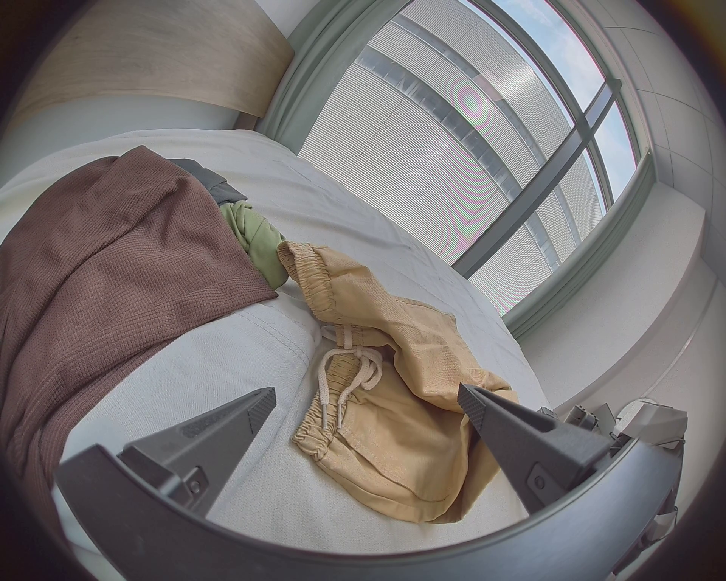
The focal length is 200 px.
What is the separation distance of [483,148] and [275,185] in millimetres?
1268

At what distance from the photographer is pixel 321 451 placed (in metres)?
0.127

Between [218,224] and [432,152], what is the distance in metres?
1.223

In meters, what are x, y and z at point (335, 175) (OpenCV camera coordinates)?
(-0.159, -0.670, 1.028)

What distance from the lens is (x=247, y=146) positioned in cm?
51.9

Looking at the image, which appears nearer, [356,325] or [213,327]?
[213,327]

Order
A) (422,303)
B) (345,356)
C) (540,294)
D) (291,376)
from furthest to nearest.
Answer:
(540,294) > (422,303) > (345,356) > (291,376)

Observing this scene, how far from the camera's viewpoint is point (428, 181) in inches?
42.11

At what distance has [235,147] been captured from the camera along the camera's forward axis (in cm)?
45.0

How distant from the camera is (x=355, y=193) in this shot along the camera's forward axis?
1.109 m

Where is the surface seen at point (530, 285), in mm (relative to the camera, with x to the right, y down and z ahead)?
(1491, -56, 1413)

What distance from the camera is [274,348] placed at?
0.483 feet

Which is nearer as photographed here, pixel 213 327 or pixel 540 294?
pixel 213 327

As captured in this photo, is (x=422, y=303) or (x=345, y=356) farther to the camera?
(x=422, y=303)

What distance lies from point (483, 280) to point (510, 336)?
1.741 ft

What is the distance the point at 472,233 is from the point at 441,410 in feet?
4.597

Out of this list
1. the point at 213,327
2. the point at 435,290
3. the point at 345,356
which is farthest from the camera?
the point at 435,290

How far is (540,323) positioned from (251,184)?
2.344 metres

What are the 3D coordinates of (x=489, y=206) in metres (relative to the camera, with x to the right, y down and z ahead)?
(0.890, -0.593, 1.162)

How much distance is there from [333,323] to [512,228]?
1471 millimetres

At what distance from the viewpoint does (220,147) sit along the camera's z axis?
387mm

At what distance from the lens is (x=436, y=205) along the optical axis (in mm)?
1162

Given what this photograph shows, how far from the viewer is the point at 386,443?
0.157m
